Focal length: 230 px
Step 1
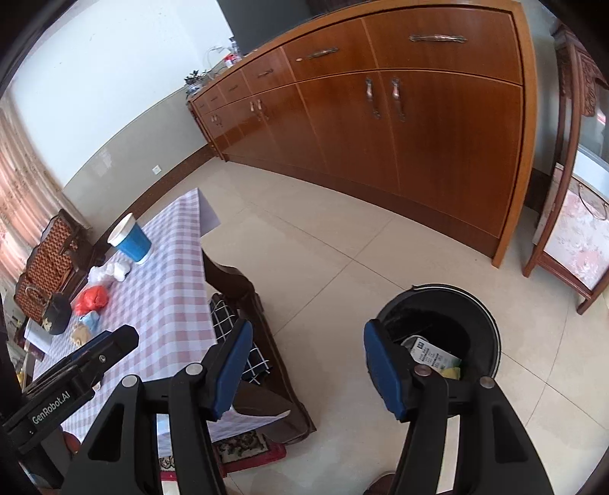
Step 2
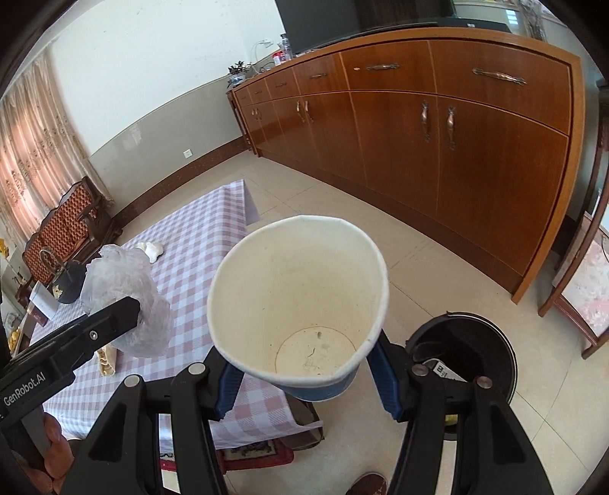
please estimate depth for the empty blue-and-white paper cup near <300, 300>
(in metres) It's 0.129 metres away.
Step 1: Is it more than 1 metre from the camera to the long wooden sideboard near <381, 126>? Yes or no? no
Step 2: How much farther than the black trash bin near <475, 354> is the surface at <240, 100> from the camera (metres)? by 1.243 metres
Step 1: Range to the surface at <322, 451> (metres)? That's 0.446 metres.
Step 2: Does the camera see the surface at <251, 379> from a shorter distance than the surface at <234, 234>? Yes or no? yes
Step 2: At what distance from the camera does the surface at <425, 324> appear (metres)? Estimated at 0.390 metres.
